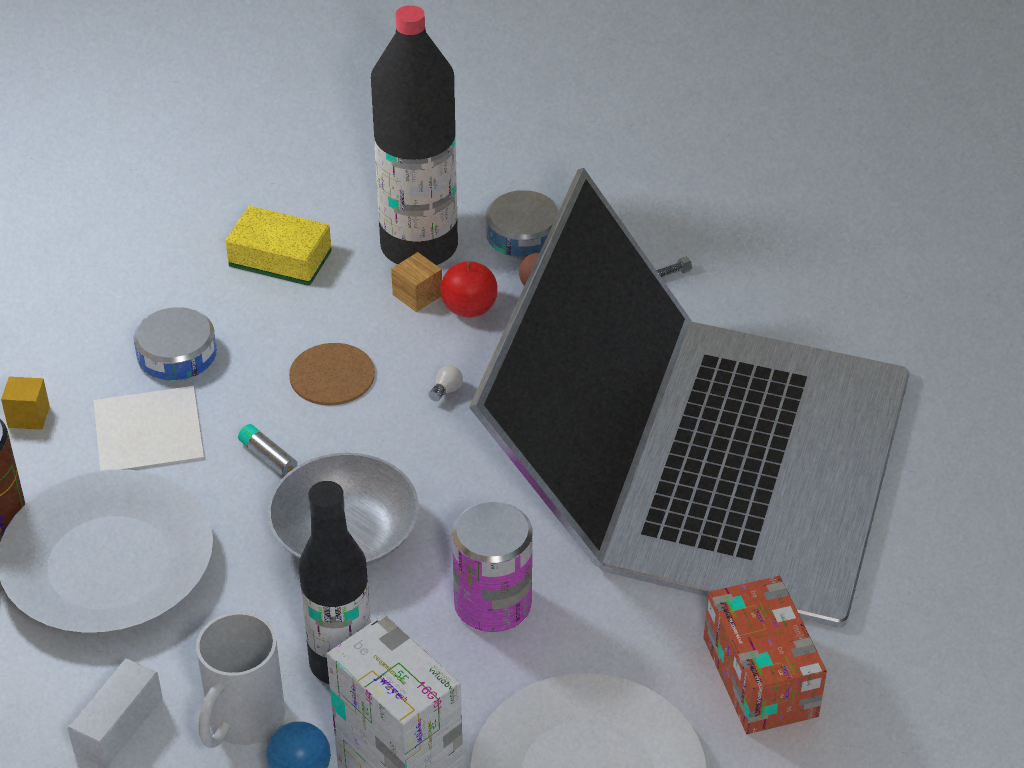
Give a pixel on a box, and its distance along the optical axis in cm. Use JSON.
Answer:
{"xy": [764, 654], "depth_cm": 185.2}

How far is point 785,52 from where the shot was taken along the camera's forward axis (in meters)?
2.607

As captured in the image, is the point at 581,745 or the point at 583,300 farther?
the point at 583,300

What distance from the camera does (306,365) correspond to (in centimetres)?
220.4

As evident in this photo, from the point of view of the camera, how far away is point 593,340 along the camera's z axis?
2.079 metres

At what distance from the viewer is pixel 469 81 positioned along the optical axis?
2.563 metres

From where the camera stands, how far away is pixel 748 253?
2338 mm

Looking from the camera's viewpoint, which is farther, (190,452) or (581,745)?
(190,452)

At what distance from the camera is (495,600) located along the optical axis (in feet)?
6.291

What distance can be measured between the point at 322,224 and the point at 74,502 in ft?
1.476

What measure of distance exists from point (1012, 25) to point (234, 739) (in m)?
1.417

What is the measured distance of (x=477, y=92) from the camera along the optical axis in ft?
8.357

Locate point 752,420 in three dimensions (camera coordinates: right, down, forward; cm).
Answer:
(24.7, 3.8, 213.5)

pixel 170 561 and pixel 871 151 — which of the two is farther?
pixel 871 151

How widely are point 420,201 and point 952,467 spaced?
63.2 cm

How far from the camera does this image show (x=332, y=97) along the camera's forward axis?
2.540m

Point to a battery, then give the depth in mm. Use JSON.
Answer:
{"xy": [267, 449], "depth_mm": 2096}

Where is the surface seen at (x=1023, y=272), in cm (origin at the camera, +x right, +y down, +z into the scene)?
(57.1, -12.4, 231.6)

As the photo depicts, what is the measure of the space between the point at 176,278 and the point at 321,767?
70.3 centimetres
